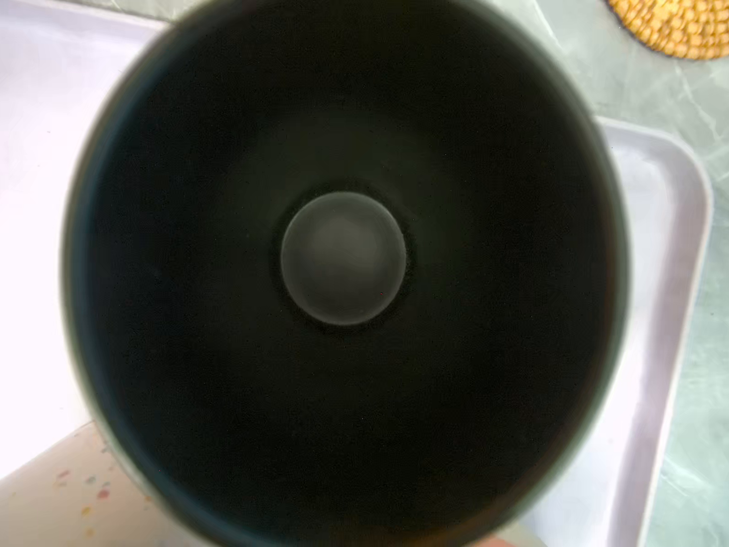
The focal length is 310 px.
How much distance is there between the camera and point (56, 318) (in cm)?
13.9

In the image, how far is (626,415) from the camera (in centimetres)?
16.7

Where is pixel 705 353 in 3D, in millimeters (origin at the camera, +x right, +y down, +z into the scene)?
(178, 39, 172)

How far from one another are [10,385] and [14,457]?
33 millimetres

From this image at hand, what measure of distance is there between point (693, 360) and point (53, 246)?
1.065ft

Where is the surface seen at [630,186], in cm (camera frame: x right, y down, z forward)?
(13.1, -4.1, 15.8)

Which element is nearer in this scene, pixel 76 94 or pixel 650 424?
pixel 76 94

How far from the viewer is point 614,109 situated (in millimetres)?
158

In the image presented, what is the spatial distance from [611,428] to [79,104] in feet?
0.98

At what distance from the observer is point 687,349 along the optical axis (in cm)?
17.1

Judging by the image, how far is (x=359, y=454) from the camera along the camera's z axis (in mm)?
74

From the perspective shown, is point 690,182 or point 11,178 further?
point 690,182

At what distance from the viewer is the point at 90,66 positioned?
13.1 cm

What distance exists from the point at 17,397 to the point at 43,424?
0.02 metres

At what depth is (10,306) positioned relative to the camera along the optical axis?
13.6 cm

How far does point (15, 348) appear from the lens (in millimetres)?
138

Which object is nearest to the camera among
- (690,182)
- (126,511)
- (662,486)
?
(126,511)
